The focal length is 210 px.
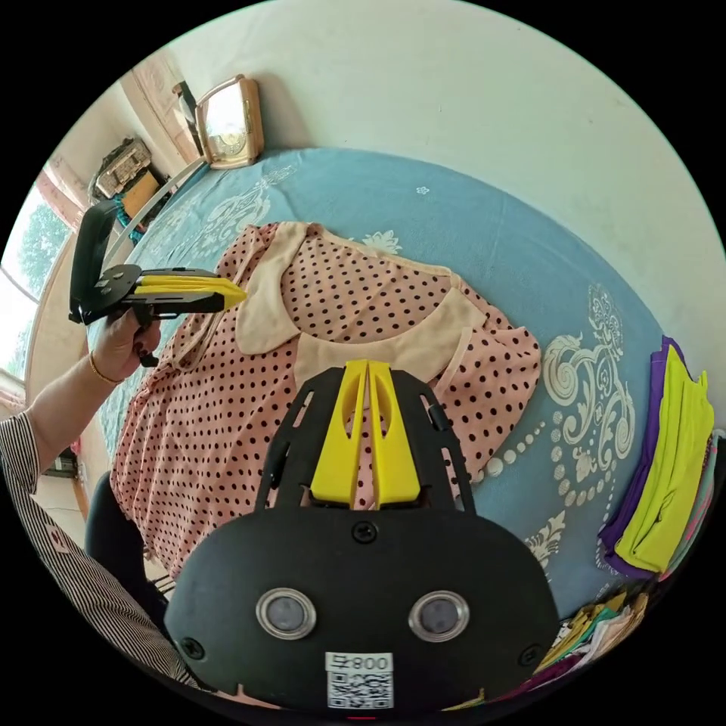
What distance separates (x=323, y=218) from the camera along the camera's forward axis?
0.37m

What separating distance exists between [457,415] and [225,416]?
32.8cm

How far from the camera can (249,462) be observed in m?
0.26

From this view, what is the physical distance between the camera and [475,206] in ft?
1.11

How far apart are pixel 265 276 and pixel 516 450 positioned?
1.608 feet

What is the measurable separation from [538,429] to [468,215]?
1.348ft

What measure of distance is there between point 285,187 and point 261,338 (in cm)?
46.8

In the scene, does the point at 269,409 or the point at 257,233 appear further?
the point at 257,233

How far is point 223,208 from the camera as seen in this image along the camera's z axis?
1.519 feet

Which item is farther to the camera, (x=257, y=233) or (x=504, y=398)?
(x=257, y=233)

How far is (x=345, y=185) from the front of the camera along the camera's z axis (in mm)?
396

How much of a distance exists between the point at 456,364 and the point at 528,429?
5.79 inches

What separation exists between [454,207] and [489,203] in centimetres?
9.6

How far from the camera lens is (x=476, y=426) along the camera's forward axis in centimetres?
23.6

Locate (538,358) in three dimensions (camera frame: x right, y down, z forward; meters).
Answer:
(0.228, -0.013, 0.224)

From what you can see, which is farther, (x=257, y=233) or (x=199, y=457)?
(x=257, y=233)

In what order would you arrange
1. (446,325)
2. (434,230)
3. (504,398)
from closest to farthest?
(504,398) < (446,325) < (434,230)

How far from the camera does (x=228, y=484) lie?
9.83 inches

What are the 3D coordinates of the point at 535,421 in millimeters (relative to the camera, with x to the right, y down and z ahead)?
(239, 74, 237)

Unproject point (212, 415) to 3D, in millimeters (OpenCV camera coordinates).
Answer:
(-245, 74, 281)

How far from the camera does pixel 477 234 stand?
319mm

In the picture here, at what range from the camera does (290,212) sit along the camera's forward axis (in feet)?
1.29

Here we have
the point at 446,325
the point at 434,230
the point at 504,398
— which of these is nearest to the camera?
the point at 504,398
